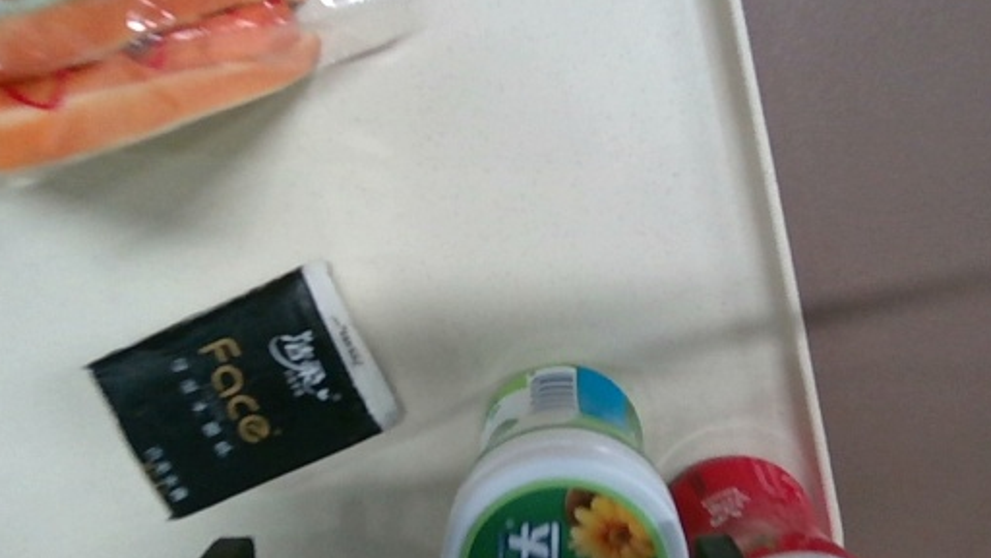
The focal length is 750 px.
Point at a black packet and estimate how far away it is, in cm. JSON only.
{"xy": [264, 384], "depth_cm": 21.6}
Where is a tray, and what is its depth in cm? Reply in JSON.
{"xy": [535, 181], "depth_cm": 23.2}
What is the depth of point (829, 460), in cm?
24.5
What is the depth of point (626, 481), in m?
0.157
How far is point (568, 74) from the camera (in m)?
0.226
